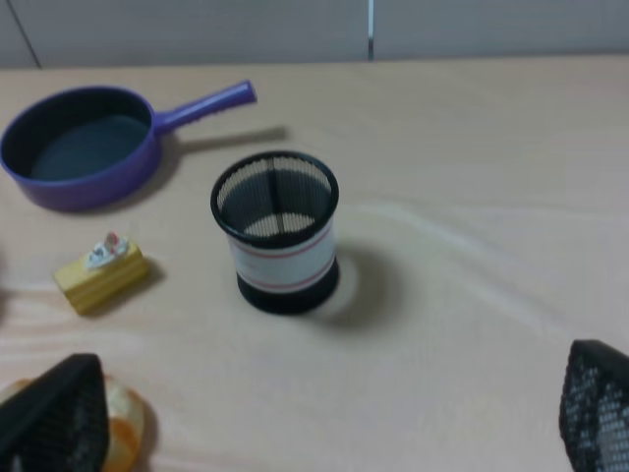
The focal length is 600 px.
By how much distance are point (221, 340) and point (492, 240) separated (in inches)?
9.31

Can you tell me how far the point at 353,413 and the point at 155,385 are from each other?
0.143 meters

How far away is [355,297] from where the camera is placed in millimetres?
472

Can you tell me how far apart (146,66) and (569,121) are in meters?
0.471

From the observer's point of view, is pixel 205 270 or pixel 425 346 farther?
pixel 205 270

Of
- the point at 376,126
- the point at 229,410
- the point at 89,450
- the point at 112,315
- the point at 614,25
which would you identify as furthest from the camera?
the point at 614,25

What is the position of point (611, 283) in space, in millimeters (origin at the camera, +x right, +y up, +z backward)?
(228, -37, -468)

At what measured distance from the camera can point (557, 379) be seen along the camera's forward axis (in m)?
0.419

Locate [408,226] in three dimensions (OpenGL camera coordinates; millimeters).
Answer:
(79, 9, -516)

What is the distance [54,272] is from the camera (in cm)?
46.4

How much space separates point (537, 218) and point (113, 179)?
37.2cm

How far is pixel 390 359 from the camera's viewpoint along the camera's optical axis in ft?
1.430

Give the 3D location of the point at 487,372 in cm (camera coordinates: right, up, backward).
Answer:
(12.1, -9.6, -42.5)

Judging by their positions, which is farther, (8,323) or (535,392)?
(8,323)

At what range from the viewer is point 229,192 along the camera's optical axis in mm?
443

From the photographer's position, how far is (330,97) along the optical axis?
638 millimetres

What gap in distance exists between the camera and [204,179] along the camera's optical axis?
1.864ft

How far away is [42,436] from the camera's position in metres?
0.086

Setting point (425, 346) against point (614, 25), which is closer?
point (425, 346)

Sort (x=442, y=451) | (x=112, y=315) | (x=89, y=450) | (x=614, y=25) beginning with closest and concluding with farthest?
(x=89, y=450) → (x=442, y=451) → (x=112, y=315) → (x=614, y=25)

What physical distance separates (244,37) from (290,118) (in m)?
0.127

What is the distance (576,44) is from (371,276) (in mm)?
386

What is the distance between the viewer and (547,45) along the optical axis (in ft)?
2.180
